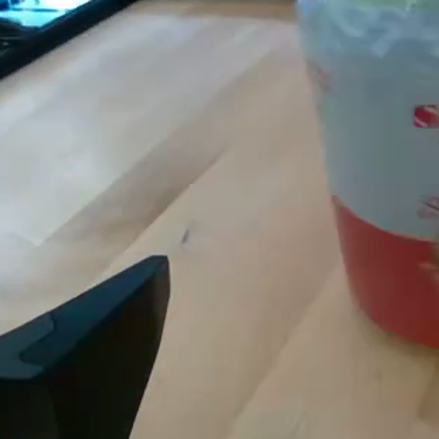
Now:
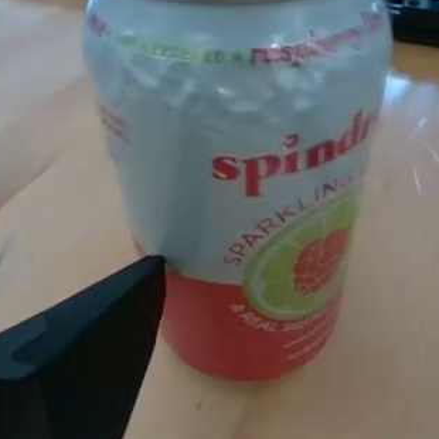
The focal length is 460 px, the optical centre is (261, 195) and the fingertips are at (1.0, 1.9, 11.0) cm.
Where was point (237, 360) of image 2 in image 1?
[421, 325]
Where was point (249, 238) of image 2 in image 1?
out of view
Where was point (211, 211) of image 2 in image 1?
[408, 165]
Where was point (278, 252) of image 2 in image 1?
out of view
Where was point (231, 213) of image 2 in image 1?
[428, 164]
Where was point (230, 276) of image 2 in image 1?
[423, 232]
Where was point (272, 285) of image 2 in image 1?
out of view
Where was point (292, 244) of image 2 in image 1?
out of view
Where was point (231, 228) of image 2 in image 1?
[428, 181]
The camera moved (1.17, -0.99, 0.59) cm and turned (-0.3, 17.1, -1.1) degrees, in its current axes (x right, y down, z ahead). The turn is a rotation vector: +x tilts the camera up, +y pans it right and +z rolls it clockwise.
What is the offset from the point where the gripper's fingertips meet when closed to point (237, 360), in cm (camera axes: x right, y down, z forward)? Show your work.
Match in image 1: (421, 325)
Lens distortion: small
With the camera's turn undone = (421, 325) rotated by (0.3, -17.1, 1.1) degrees = (275, 317)
Parallax in y = 317 - 360 = -43 px
Pixels from centre = 317 - 195 = 122 px
Depth = (focal length * move down - pixels from centre * move ahead) / parallax = (460 * (-0.99) - 122 * 0.59) / (-43) = (-455.4 - 71.98) / (-43) = -527.38 / (-43) = 12.3 cm
Right of the camera = (x - centre x) * depth / focal length = (237 - 261) * 12.3 / 460 = -0.6 cm
Down from the camera = (y - centre y) * depth / focal length = (360 - 195) * 12.3 / 460 = 4.4 cm
Offset = (right, down, depth) - fingertips = (-0.6, 4.4, 12.3) - (1.0, 1.9, 11.0) = (-1.6, 2.5, 1.3) cm
If I closed now, would that point be between the fingertips? no
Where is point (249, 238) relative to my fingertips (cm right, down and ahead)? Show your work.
Match in image 1: out of view, so can't triangulate
Depth: about 10.0 cm
Right of the camera = (x - centre x) * depth / focal length = (249 - 261) * 10.0 / 460 = -0.3 cm
Down from the camera = (y - centre y) * depth / focal length = (238 - 195) * 10.0 / 460 = 0.9 cm
Offset = (right, down, depth) - fingertips = (-0.3, 0.9, 10.0) - (1.0, 1.9, 11.0) = (-1.3, -1.0, -1.0) cm
If I closed now, would that point be between the fingertips? maybe
